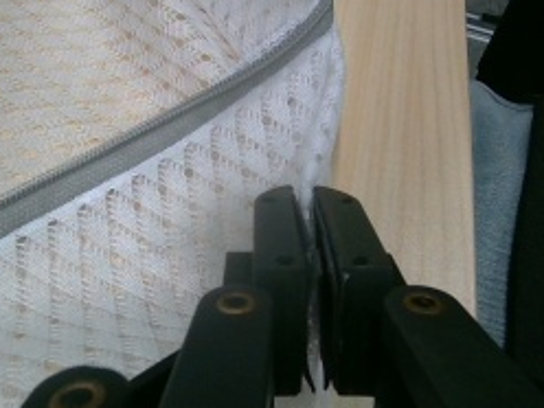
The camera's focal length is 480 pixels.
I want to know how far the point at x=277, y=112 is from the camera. roughly 11 cm
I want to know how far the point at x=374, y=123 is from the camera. roughly 14 cm
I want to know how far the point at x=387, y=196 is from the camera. roughly 13 cm
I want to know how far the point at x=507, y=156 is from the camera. roughly 21 cm
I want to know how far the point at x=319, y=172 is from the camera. roughly 12 cm
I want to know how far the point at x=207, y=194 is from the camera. roughly 10 cm
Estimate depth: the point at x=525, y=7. roughly 35 cm
